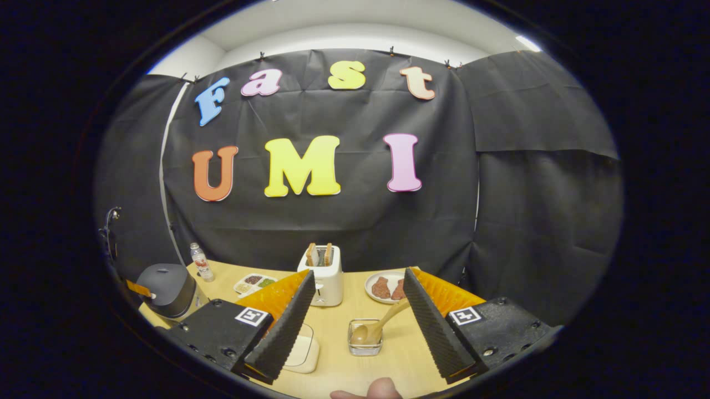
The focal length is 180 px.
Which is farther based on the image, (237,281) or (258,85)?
(258,85)

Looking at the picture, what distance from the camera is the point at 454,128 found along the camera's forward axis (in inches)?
31.81

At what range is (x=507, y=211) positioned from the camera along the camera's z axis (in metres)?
0.653

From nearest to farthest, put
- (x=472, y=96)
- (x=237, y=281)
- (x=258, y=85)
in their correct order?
(x=237, y=281), (x=258, y=85), (x=472, y=96)

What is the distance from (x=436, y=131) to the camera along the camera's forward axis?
798mm

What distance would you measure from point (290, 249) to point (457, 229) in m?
0.858

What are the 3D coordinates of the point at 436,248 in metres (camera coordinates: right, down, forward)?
(0.415, 0.271, 0.838)

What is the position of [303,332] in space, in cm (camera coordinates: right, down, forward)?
(-14.4, 40.0, 34.6)

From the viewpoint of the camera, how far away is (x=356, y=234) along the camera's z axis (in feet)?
2.618

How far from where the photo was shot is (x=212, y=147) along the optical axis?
2.158 ft

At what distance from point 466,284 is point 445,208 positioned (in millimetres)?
571

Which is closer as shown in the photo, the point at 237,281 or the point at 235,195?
the point at 237,281

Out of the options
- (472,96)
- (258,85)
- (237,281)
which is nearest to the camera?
(237,281)

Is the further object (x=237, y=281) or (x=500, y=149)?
(x=500, y=149)

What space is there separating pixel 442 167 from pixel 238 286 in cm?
109.8

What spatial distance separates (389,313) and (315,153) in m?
0.743

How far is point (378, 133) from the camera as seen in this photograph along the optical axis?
79.2 cm

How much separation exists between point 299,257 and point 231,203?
1.477ft

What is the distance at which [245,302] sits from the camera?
7.5cm

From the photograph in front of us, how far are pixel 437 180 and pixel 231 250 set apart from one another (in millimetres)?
1129

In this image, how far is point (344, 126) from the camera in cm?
77.8

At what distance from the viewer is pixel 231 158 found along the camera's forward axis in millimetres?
693

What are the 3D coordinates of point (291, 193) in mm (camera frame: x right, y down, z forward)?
(-293, -47, 767)
